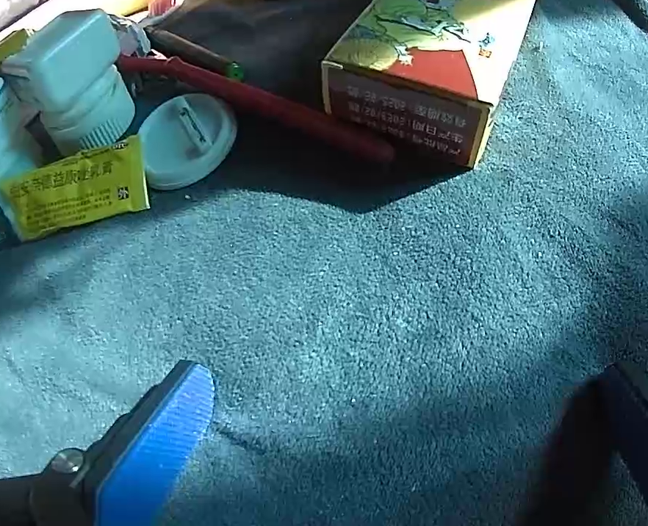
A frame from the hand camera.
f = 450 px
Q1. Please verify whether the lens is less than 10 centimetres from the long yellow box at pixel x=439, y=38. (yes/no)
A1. no

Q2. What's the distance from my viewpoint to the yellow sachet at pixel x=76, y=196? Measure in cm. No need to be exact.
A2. 16 centimetres

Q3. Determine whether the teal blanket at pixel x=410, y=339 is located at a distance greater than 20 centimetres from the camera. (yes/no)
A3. no

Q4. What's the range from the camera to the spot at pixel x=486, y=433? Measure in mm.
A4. 109 millimetres

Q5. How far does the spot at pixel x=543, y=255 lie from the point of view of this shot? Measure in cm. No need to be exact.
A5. 13 centimetres

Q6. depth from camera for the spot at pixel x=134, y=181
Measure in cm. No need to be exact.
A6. 16 centimetres

